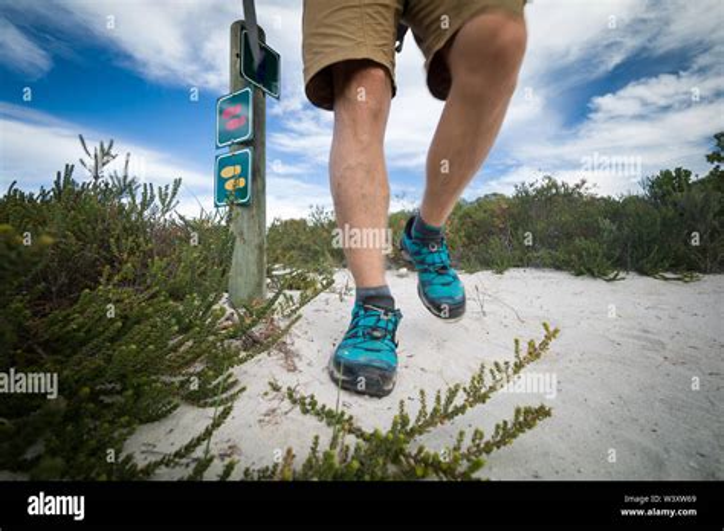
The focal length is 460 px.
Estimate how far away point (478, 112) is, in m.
0.85
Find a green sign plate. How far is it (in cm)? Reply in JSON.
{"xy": [234, 177], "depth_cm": 109.6}
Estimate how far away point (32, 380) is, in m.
0.61
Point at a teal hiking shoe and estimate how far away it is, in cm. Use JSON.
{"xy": [434, 275], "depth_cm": 101.6}
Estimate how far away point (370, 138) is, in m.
0.83
